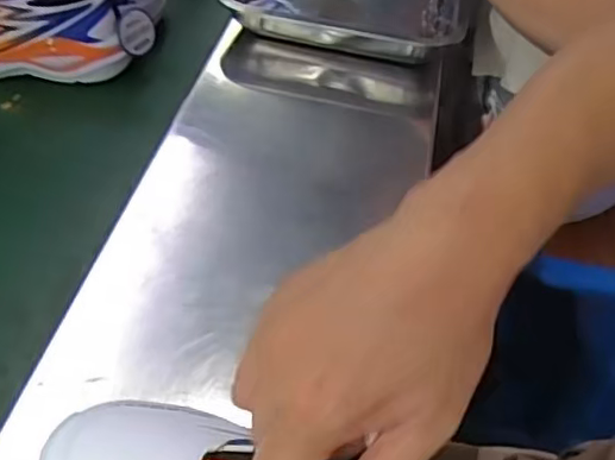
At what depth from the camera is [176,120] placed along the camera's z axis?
60.1 centimetres

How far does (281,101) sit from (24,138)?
245 mm

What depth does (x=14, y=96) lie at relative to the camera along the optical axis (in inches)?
26.94

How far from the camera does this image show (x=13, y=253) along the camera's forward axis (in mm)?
557

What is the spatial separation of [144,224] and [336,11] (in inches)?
14.28

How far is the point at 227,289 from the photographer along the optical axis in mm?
498

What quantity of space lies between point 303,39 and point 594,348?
609mm

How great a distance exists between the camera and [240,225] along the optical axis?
0.541 metres

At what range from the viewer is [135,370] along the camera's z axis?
454 millimetres

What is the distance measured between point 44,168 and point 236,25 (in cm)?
23.5

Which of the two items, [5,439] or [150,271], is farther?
[150,271]

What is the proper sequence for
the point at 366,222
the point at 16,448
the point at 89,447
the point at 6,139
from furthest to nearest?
the point at 6,139 > the point at 366,222 > the point at 16,448 > the point at 89,447

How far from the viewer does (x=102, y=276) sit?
1.641ft

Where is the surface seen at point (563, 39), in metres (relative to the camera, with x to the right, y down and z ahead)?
(0.222, -0.165, 0.554)

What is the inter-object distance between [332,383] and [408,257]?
0.184ft

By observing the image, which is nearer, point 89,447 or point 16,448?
point 89,447

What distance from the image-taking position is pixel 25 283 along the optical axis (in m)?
0.535

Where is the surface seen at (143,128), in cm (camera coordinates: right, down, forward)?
(-15.9, -10.2, 67.5)

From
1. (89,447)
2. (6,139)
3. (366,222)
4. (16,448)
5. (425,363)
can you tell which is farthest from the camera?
(6,139)

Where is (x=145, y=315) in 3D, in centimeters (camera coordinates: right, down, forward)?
(-10.8, 5.6, 47.6)

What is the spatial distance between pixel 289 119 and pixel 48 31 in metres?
0.241

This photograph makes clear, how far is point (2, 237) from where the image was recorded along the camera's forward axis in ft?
1.875

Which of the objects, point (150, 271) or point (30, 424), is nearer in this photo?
point (30, 424)
